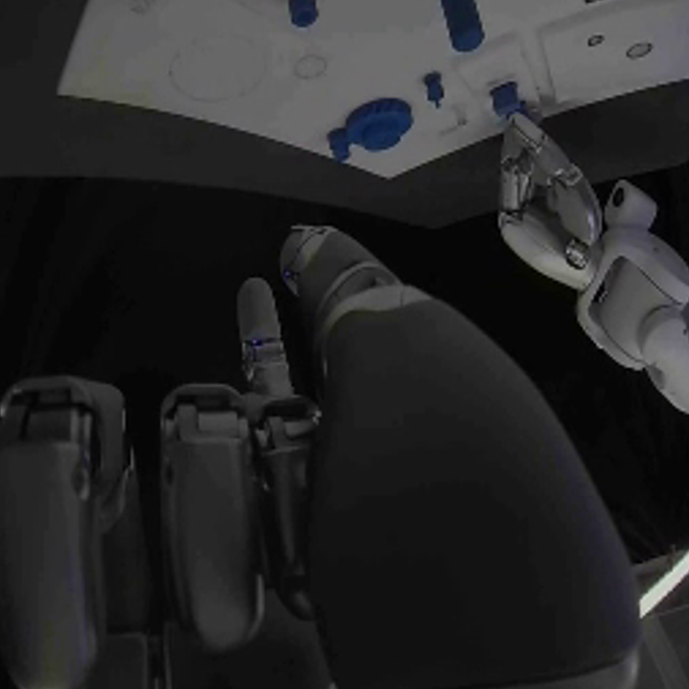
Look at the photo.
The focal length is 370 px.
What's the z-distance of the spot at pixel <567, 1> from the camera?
6.7in
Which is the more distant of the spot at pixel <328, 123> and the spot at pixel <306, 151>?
The spot at pixel <306, 151>
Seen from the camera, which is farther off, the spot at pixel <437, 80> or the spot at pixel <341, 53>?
The spot at pixel <437, 80>
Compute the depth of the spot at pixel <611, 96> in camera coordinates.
11.3in
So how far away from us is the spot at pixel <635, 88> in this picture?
10.4in
